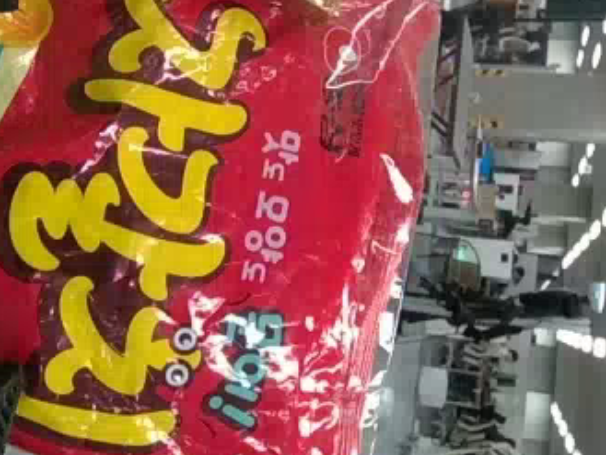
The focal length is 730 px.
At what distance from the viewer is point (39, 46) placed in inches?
7.69

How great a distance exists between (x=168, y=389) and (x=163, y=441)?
0.014 m

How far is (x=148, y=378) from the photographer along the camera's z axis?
0.608ft

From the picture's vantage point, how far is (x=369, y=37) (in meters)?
0.213

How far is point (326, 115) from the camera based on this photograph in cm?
20.4

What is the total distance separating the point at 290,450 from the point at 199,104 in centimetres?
9.5

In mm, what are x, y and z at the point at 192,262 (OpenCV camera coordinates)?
(-28, 9, 188)

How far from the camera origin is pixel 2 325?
0.180 metres

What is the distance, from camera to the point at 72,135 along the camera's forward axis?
0.183 m

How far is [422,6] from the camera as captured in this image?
23.1 cm

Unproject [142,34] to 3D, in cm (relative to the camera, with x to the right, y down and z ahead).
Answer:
(-4.3, -5.2, 19.3)

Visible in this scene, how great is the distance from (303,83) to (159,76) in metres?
0.040

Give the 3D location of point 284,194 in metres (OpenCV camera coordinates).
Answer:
(-0.005, -0.009, 0.197)

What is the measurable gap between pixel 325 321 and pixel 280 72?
7.0 cm

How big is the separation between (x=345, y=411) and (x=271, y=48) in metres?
0.103

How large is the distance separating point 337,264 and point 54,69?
0.093 metres

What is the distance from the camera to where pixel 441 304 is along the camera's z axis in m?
4.111

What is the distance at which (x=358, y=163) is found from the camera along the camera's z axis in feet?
0.674
